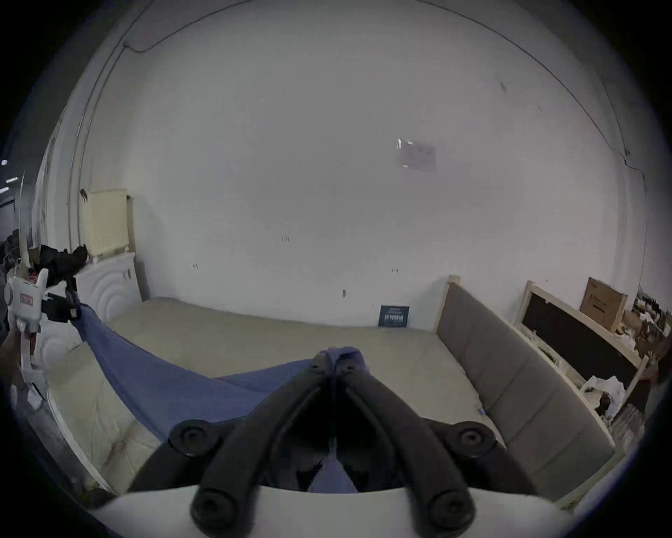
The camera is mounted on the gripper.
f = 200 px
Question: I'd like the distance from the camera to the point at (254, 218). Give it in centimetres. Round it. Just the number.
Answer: 101

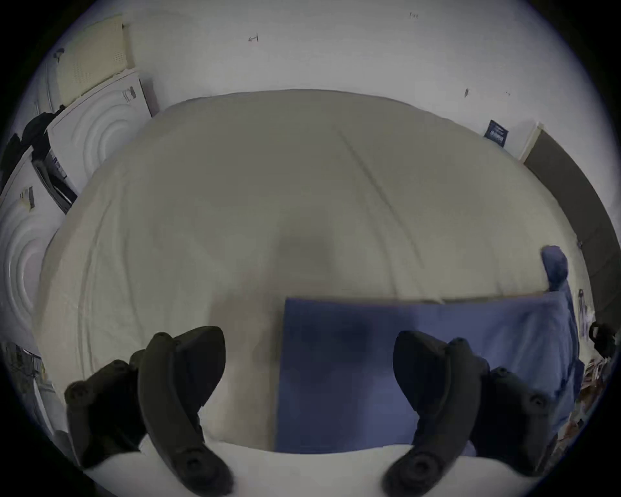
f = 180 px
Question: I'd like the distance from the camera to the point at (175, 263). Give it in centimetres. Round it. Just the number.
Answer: 14

